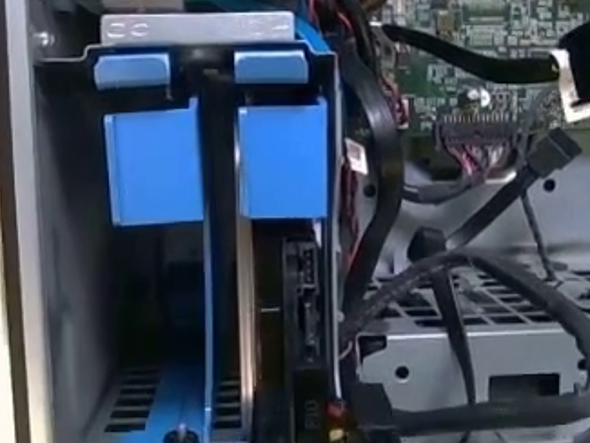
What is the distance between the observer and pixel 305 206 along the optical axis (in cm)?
16.9

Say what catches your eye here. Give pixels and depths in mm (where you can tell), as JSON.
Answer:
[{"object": "disk", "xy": [285, 311], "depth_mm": 176}, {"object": "black wire plug", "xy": [311, 418]}]

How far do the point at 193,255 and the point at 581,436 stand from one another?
0.166 meters

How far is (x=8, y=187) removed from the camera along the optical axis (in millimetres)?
150

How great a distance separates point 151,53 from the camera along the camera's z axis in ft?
0.530

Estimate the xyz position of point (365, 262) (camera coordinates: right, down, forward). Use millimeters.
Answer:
(22, 12, 224)

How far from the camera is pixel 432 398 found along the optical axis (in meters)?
0.239

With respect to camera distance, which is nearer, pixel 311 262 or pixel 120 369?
pixel 311 262

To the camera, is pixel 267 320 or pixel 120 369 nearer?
pixel 267 320

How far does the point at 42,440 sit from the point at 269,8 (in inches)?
5.40

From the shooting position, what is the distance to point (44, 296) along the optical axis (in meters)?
0.157

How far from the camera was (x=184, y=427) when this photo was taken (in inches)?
8.28

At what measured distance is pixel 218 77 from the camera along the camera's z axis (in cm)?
17.0

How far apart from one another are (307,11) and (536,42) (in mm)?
134

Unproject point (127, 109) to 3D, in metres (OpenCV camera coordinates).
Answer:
(-0.039, -0.026, 0.164)

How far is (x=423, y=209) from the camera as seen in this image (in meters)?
0.316

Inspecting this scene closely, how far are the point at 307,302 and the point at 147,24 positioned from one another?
7.6cm

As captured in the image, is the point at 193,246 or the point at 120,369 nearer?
the point at 120,369
